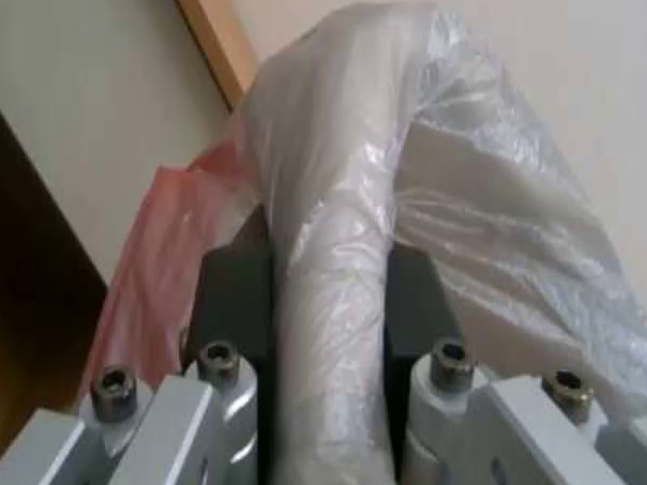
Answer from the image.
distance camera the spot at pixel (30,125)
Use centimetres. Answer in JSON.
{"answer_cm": 36.6}
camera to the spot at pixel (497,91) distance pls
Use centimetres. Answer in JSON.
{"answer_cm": 14.6}
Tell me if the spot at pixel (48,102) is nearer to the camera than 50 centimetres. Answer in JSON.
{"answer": true}
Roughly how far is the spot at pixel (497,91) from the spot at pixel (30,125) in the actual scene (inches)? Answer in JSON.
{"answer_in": 13.6}
